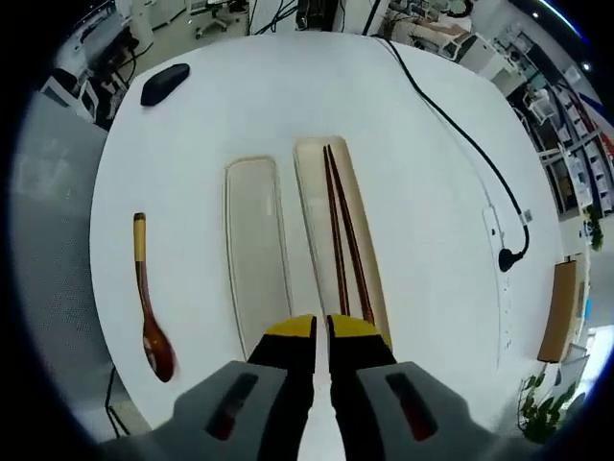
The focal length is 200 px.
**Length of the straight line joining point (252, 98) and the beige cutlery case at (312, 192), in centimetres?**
Best guess: 16.1 cm.

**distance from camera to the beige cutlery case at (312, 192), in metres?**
Depth: 0.196 m.

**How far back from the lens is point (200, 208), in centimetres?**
Roughly 18.1 cm from the viewpoint.

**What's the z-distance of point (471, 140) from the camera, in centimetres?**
26.3 cm or so.

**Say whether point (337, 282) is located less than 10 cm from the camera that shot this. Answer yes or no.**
No.

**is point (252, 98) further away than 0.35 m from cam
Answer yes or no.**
No.

